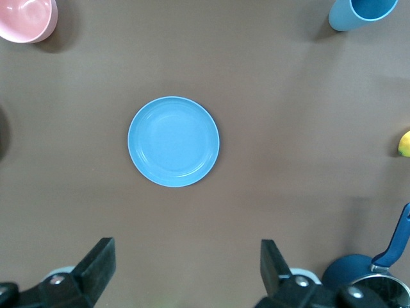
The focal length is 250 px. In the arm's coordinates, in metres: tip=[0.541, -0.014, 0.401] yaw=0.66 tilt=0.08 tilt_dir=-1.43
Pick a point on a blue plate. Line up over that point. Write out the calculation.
Blue plate: at (174, 141)
Going straight down, the gripper lands at: (206, 149)
Offset right in the image ≈ -0.072 m
Offset up in the image ≈ 0.018 m
Image right, in the arm's axes = (cos(yaw), sin(yaw)) = (cos(0.66), sin(0.66)) = (0.790, 0.613)
Image up, in the arm's axes = (-sin(yaw), cos(yaw)) = (-0.613, 0.790)
Move = offset right × image right + offset up × image up = -0.072 × (0.790, 0.613) + 0.018 × (-0.613, 0.790) = (-0.068, -0.030) m
New position = tip + move = (0.541, -0.014) + (-0.068, -0.030) = (0.473, -0.044) m
Distance to move = √((-0.068)² + (-0.030)²) = 0.074 m
Lined up before the move (within 0.02 m)? 0.074 ≥ 0.02, so no
